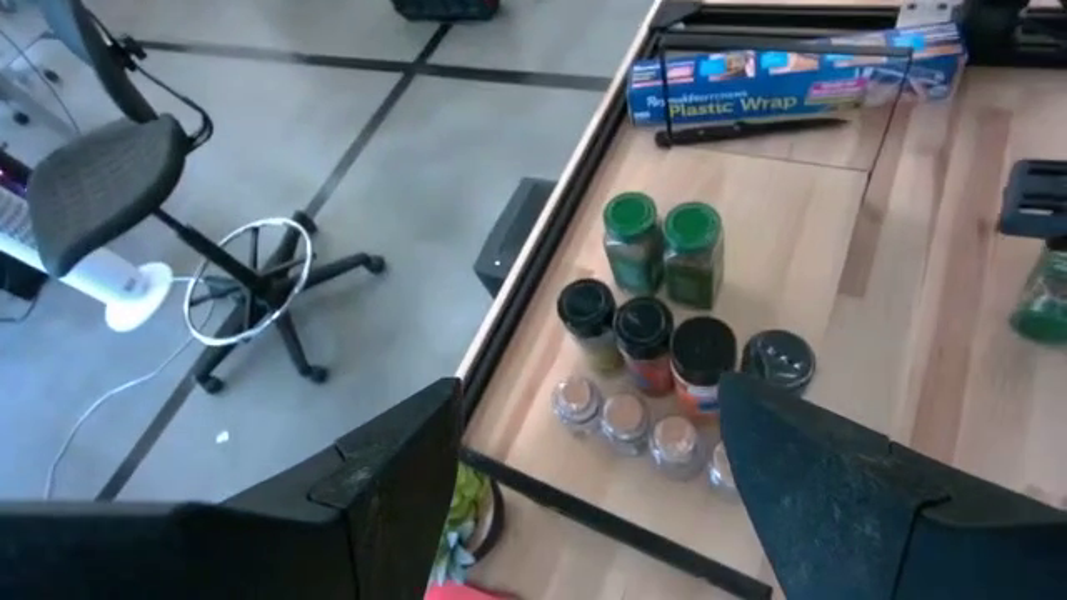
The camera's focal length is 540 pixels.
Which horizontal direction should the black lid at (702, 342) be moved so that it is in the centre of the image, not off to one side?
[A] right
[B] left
[B] left
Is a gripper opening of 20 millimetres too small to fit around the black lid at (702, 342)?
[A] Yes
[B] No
[A] Yes
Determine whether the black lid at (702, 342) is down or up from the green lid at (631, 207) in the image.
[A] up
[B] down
[B] down
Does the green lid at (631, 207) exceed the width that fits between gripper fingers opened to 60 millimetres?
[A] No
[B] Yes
[A] No
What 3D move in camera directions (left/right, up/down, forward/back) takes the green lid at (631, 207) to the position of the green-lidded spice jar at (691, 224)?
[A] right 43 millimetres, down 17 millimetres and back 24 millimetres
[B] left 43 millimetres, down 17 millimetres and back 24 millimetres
[A] right 43 millimetres, down 17 millimetres and back 24 millimetres
